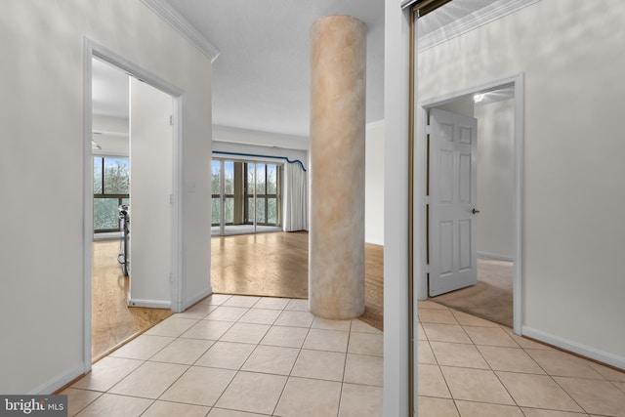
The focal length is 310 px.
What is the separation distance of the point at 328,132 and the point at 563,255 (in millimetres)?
2013

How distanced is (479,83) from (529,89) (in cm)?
18

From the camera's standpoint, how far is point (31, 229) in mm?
1566

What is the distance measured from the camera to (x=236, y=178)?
8.16 m

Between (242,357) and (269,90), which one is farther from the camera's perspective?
(269,90)

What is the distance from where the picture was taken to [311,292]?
9.49 ft

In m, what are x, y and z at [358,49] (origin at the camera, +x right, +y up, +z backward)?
(0.40, 1.39, -2.73)

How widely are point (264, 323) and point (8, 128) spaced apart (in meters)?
2.04

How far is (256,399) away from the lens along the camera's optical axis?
1616 millimetres

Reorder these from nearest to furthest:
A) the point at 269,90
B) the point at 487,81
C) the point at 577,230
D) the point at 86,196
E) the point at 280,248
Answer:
1. the point at 577,230
2. the point at 487,81
3. the point at 86,196
4. the point at 269,90
5. the point at 280,248

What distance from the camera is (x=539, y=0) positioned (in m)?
0.94

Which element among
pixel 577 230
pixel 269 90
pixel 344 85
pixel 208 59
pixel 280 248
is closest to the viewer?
pixel 577 230

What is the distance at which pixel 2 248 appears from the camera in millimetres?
1426

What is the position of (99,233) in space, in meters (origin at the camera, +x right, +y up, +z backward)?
(-4.88, -0.58, -7.14)

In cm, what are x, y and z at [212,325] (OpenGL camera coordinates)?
(-82, -97, -257)

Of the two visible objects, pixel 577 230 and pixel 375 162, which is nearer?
pixel 577 230

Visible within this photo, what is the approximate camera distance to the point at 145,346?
87.4 inches

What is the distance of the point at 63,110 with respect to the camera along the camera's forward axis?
1733 mm

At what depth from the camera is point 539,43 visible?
0.97 m

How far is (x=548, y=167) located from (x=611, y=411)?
0.67 m

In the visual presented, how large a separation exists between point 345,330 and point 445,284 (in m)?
1.38

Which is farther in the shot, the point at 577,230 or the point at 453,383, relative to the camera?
the point at 453,383

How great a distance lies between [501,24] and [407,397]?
1433 millimetres
